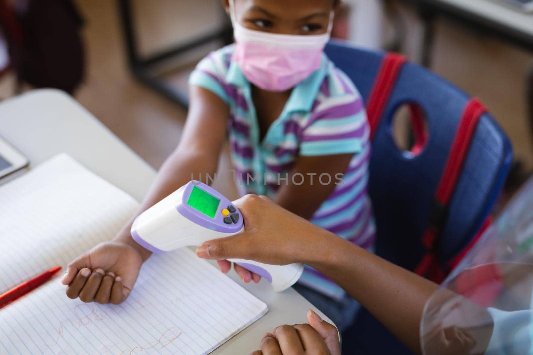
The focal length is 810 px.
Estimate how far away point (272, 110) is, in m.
1.15
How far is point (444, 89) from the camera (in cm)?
106.9
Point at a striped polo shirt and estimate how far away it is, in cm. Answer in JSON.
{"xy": [295, 136], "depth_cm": 111.9}
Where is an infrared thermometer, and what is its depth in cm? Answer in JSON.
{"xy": [201, 227], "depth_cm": 83.6}
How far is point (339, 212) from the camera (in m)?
1.15
